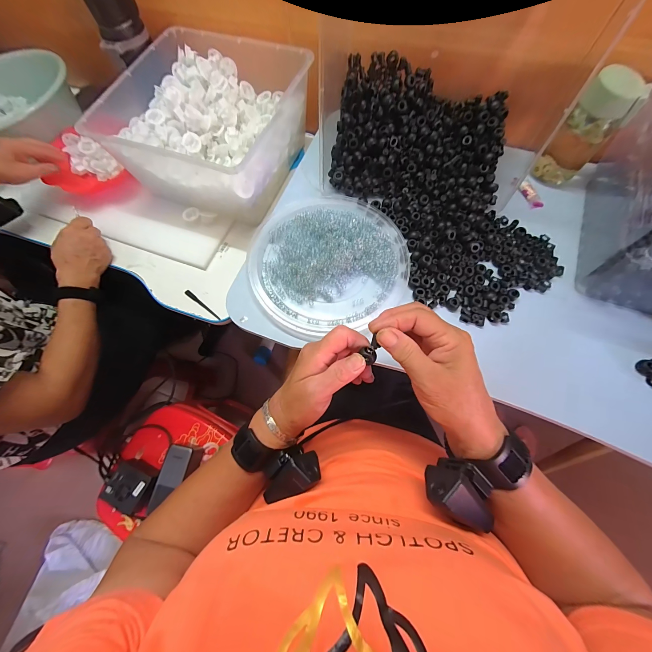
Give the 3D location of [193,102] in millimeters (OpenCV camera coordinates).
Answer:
(-249, -420, 516)

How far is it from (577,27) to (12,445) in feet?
3.487

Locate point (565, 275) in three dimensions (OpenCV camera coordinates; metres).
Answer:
(0.360, -0.075, 0.412)

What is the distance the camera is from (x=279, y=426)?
0.274m

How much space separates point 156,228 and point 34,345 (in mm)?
289

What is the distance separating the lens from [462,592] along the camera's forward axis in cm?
16.2

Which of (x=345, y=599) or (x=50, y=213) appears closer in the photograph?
(x=345, y=599)

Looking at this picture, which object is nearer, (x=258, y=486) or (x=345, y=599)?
(x=345, y=599)

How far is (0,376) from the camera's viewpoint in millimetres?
354

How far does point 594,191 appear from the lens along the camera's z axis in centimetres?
45.1

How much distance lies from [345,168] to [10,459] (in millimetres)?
768

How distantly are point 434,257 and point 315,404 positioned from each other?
296 millimetres

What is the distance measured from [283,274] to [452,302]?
0.251m

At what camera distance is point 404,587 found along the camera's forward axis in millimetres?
167

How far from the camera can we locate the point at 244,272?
41.0cm

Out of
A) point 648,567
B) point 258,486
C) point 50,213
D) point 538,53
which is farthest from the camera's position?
point 648,567

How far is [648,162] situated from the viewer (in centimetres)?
31.7

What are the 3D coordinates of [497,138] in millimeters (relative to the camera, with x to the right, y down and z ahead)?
(274, -300, 438)

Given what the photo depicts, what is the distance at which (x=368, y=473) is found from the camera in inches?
11.11

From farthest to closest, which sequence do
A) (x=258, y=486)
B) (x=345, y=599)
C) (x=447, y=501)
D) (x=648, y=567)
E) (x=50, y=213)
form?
(x=648, y=567) > (x=50, y=213) > (x=258, y=486) > (x=447, y=501) > (x=345, y=599)

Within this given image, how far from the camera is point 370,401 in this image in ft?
1.503

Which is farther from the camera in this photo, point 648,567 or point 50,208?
point 648,567

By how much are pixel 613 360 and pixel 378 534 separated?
1.332 feet
